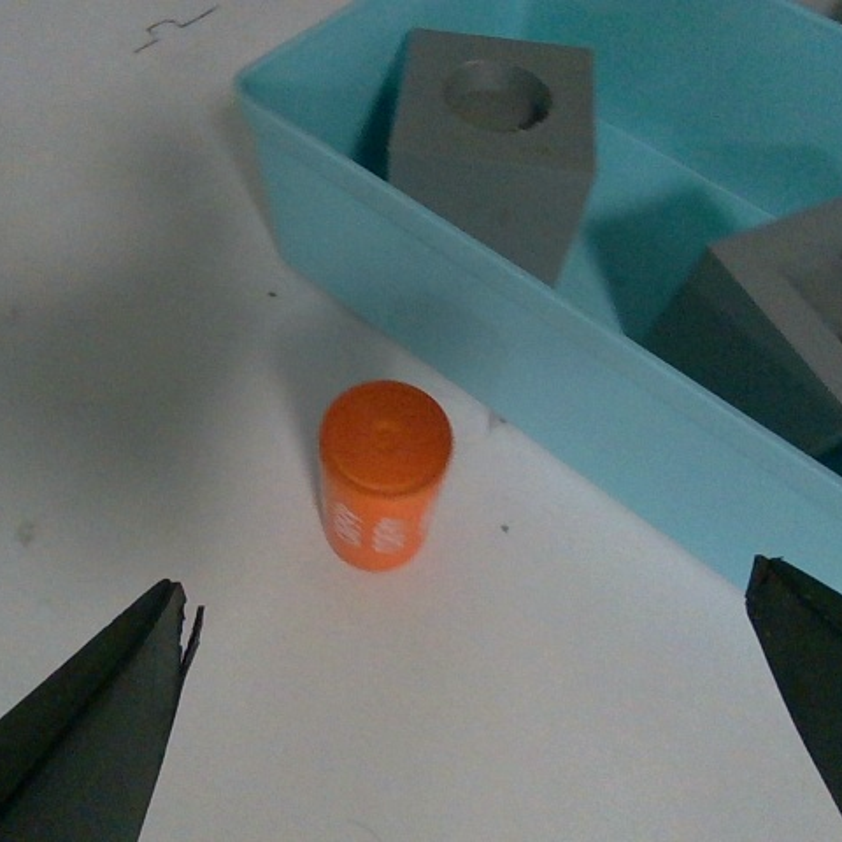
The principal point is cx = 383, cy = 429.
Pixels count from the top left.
Q: Taking the point where the gripper's fingers meet when closed as the origin, give the x, y, z location of the small orange cylinder in inches along the camera axes, x right, y down, z forward.
A: (-0.3, -0.9, 5.4)
